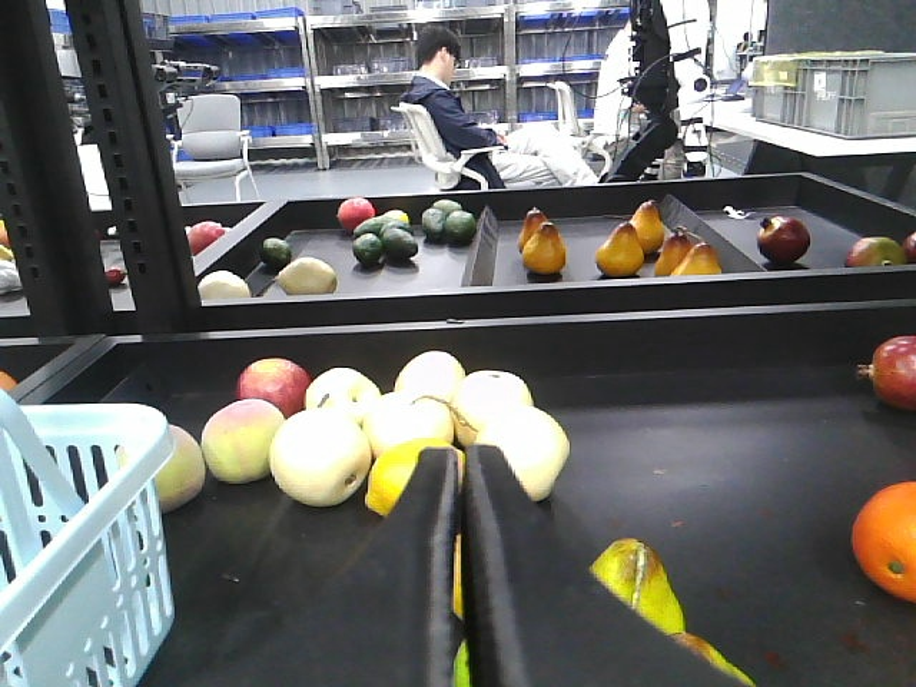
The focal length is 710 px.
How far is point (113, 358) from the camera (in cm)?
81.9
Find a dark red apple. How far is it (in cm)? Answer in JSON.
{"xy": [354, 211], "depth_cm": 151.3}
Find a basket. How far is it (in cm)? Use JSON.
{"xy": [88, 611], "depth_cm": 37.8}
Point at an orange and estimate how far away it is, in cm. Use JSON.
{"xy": [885, 521], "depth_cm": 46.7}
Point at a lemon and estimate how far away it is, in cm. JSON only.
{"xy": [390, 475], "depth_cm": 56.3}
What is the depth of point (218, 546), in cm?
57.7
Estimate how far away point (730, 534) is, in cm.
55.1
